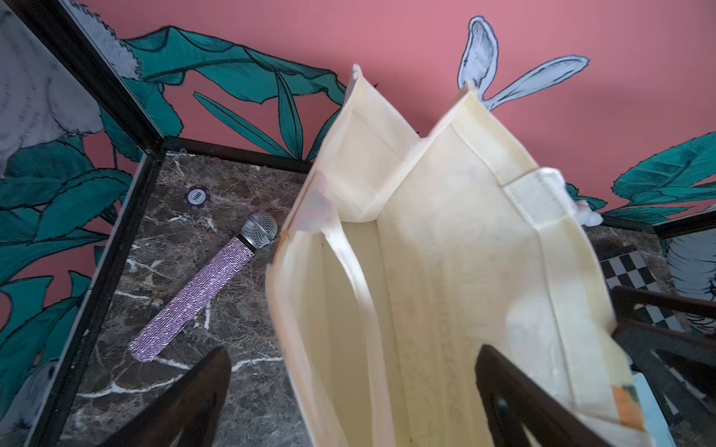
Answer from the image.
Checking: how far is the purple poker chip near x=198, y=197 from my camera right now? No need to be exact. around 43 centimeters
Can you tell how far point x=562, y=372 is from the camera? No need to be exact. around 17 centimeters
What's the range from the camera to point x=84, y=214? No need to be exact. around 37 centimeters
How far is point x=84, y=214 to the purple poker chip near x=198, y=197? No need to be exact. around 15 centimeters
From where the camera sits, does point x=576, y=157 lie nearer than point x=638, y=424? nope
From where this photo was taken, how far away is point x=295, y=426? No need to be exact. around 35 centimeters
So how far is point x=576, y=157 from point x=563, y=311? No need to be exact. around 42 centimeters
